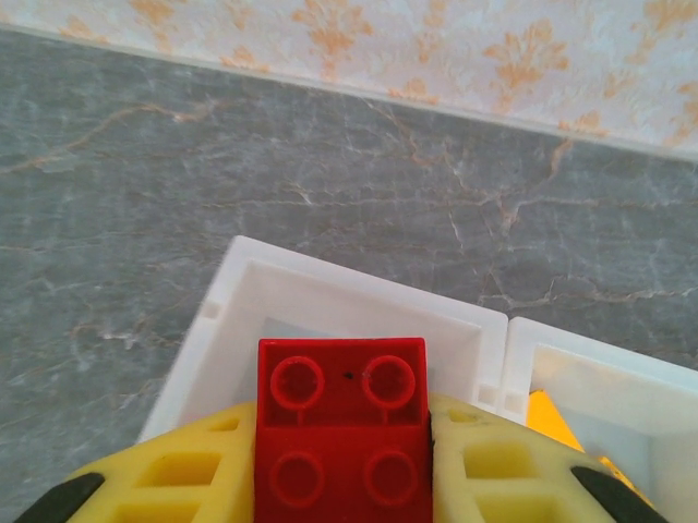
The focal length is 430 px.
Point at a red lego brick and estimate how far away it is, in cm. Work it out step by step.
Location: (343, 446)
Opposite edges: (256, 430), (430, 430)
Span in pixels = 430 - 256 = 174 px
True span ≈ 3.0 cm
Distance from the camera = focal length * true span / span in pixels = 430 * 3.0 / 174 = 7.4 cm
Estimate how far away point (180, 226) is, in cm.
27.3
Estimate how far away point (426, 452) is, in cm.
7.0
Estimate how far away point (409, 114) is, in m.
0.328
